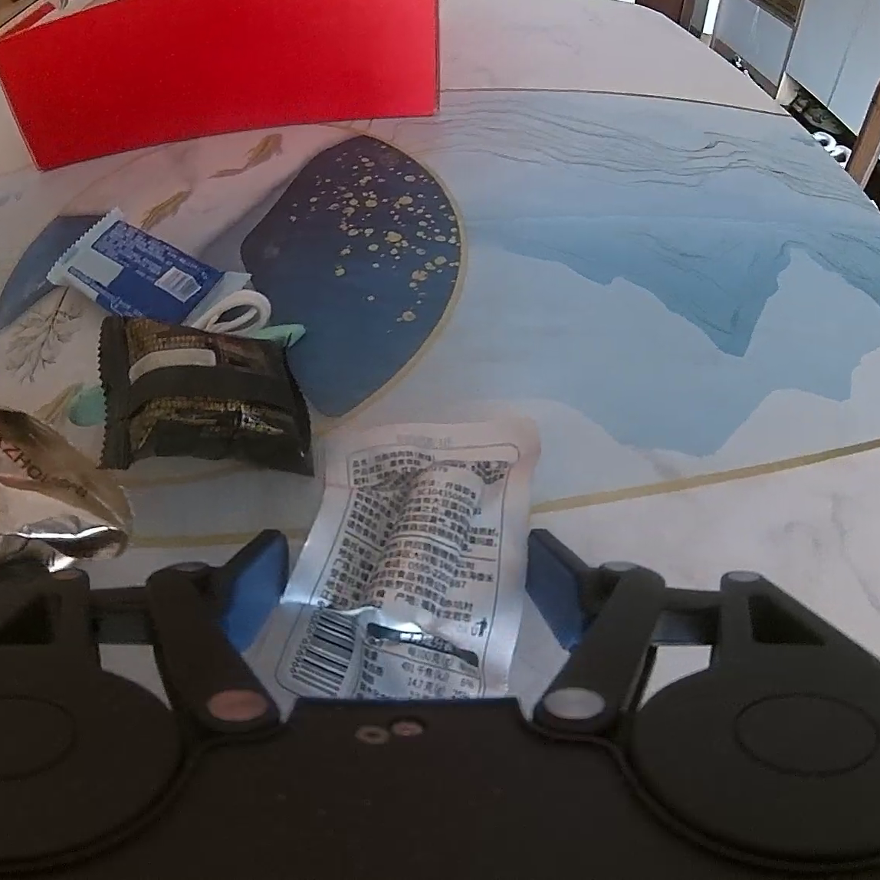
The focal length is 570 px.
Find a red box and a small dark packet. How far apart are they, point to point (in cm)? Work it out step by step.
Red box: pixel (295, 20), depth ~ 25.1 cm
Small dark packet: pixel (184, 393), depth ~ 15.6 cm
Gap across the image ~ 20.4 cm
Depth gap = 25.1 - 15.6 = 9.5 cm
Total distance = sqrt(gap across the image**2 + depth gap**2) = sqrt(20.4**2 + 9.5**2) = 22.5 cm
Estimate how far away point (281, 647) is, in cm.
12.7
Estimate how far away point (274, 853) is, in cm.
3.7
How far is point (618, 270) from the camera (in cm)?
23.6
